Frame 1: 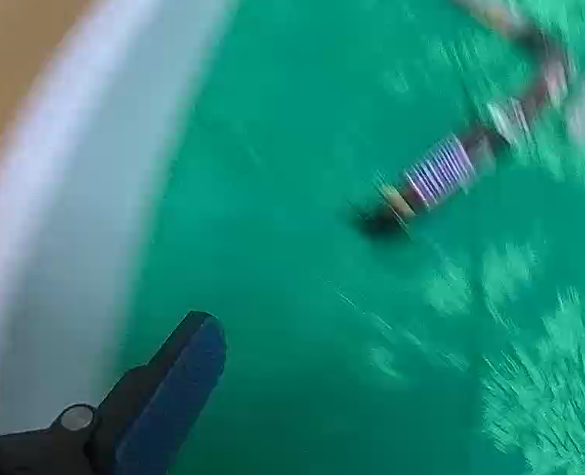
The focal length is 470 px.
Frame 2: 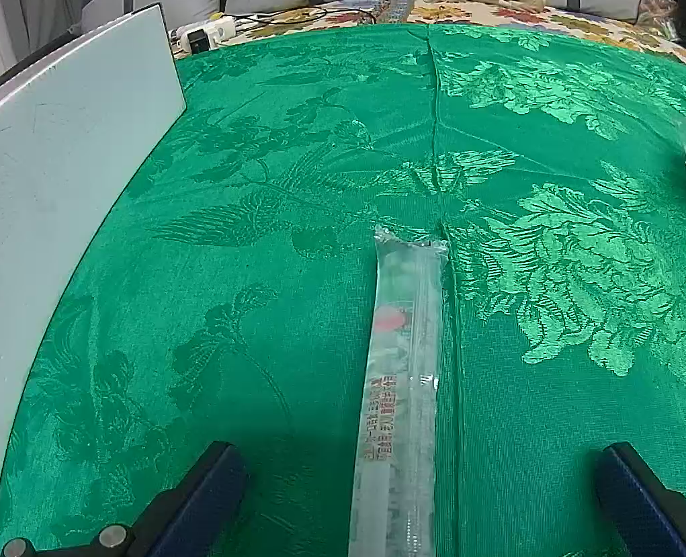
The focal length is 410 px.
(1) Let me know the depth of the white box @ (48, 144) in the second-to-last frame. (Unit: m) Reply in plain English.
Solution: The distance from the camera to the white box @ (48, 144) in the second-to-last frame is 0.152 m.
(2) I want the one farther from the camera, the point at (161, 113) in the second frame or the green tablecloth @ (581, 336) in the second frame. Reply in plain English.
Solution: Looking at the point at (161, 113) in the second frame and the green tablecloth @ (581, 336) in the second frame, the one further back is the point at (161, 113) in the second frame.
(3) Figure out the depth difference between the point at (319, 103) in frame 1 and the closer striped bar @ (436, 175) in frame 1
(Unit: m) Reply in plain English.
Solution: The depth offset of the point at (319, 103) in frame 1 relative to the striped bar @ (436, 175) in frame 1 is 0.043 m.
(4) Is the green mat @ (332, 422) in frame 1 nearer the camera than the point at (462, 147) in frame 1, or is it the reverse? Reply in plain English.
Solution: Of the two, the green mat @ (332, 422) in frame 1 and the point at (462, 147) in frame 1, the one nearest the camera is the green mat @ (332, 422) in frame 1.
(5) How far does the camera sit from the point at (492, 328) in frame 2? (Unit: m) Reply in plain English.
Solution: The point at (492, 328) in frame 2 has a depth from the camera of 0.131 m.
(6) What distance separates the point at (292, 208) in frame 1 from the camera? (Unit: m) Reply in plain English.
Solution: Seen from the camera, the point at (292, 208) in frame 1 lies at a depth of 0.255 m.
